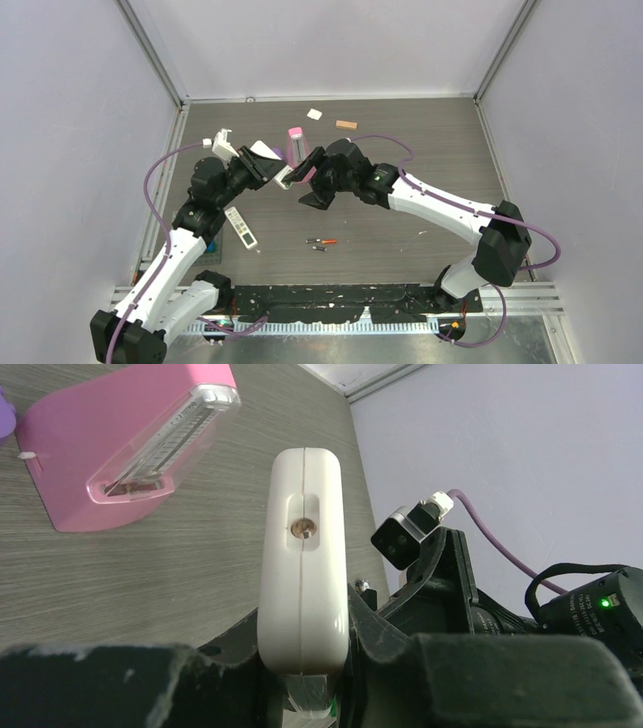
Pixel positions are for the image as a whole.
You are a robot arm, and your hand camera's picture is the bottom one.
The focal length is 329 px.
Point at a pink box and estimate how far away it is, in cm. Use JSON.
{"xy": [129, 447], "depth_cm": 23.4}
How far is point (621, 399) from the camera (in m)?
0.621
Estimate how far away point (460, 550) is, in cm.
19.9
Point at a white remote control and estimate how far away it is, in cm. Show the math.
Position in the image: (304, 554)
Endpoints: (261, 582), (347, 582)
Apparent size = 347 - 261 = 86 px
Real size ≈ 1.7 cm
Depth = focal length * real size / apparent size = 329 * 1.7 / 86 = 6.5 cm
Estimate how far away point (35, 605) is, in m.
0.265
